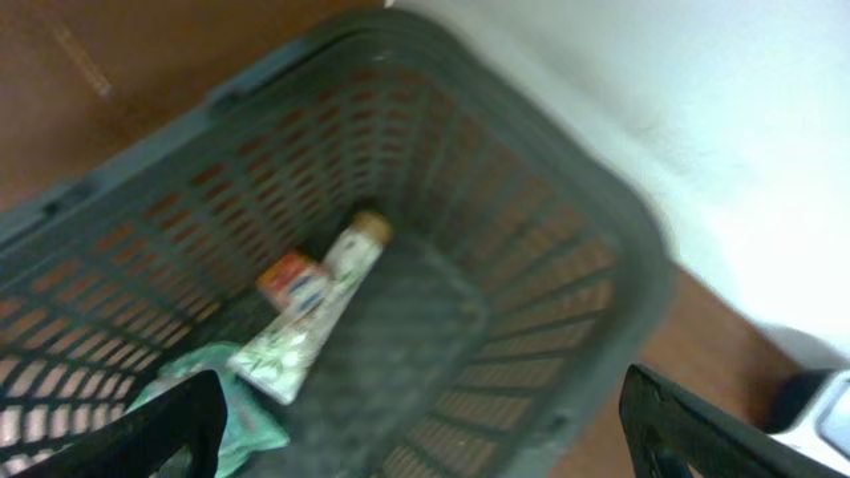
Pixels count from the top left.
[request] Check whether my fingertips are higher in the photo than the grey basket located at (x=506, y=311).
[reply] no
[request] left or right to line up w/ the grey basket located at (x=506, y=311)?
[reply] right
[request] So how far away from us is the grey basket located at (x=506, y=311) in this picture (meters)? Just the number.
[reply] 0.496
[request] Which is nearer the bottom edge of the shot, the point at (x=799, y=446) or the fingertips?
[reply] the point at (x=799, y=446)
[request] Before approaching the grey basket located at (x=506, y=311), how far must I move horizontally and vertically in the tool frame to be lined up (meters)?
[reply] right: 0.092, down: 0.219
